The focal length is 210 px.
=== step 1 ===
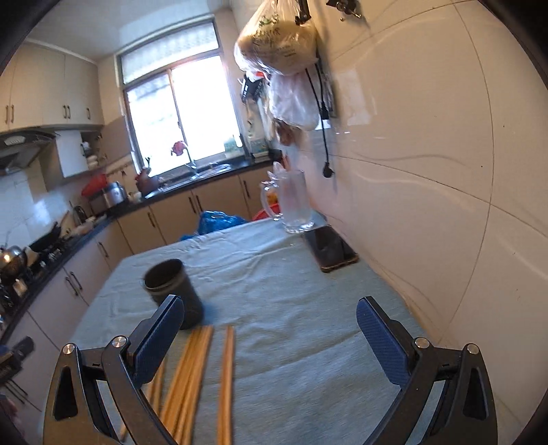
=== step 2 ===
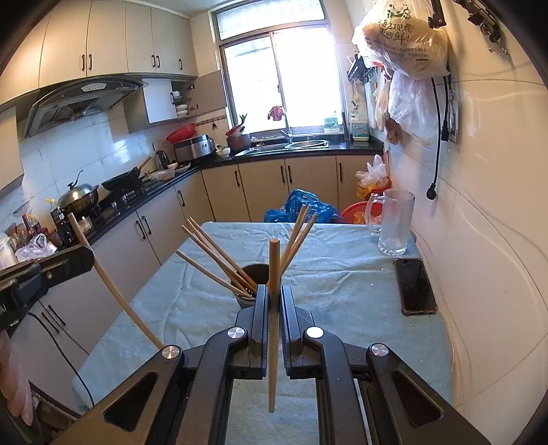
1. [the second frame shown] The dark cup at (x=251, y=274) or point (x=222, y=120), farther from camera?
point (x=222, y=120)
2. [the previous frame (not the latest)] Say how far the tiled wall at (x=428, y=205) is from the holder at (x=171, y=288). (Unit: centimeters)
46.5
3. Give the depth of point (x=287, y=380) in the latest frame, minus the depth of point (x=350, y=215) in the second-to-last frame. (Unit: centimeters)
-40.6
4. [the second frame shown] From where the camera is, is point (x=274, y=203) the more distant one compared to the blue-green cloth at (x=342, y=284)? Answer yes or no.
yes
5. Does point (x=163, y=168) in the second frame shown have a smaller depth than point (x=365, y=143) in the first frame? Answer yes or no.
no
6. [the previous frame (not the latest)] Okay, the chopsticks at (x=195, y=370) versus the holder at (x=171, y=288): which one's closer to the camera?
chopsticks
